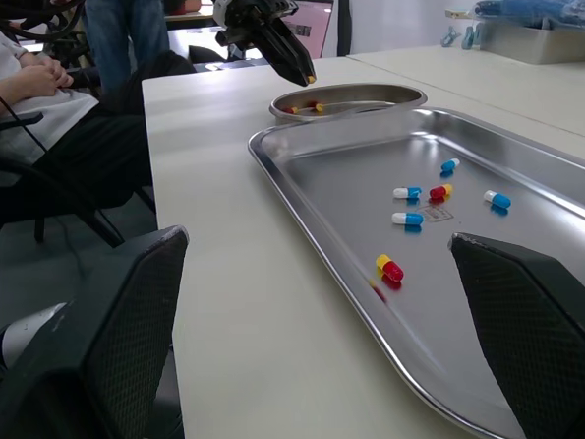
The estimated depth of pixel x=427, y=240 from the camera is 243 millimetres.
The offset in depth of pixel x=12, y=329 relative to pixel x=350, y=329 is 212 millimetres.
Of pixel x=284, y=270 and pixel x=13, y=331, the lower depth value goes to pixel x=284, y=270.
Relative to the camera, pixel x=260, y=234 sits at a depth of 264 millimetres.
